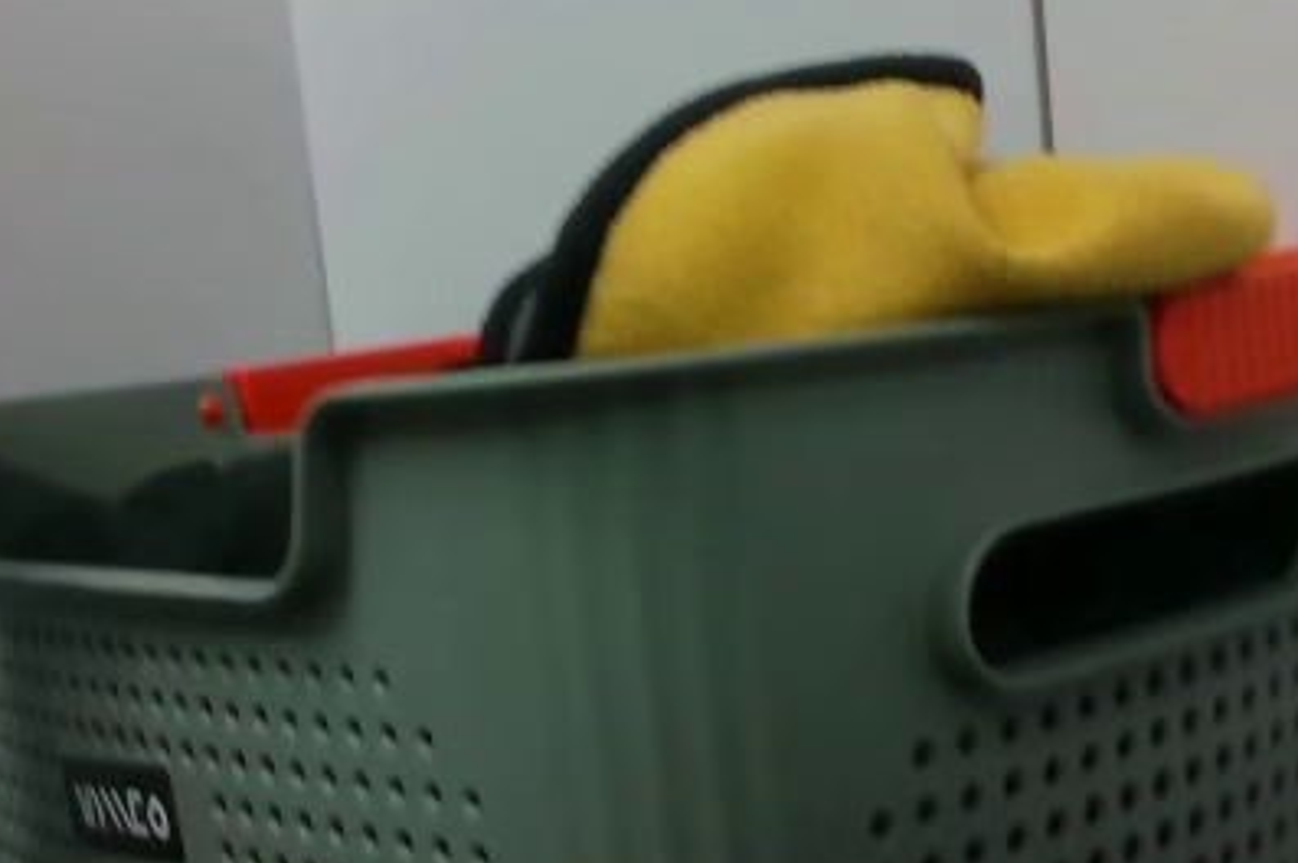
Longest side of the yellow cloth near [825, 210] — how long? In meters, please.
0.117 meters

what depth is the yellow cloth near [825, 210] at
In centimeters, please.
33.6 centimeters

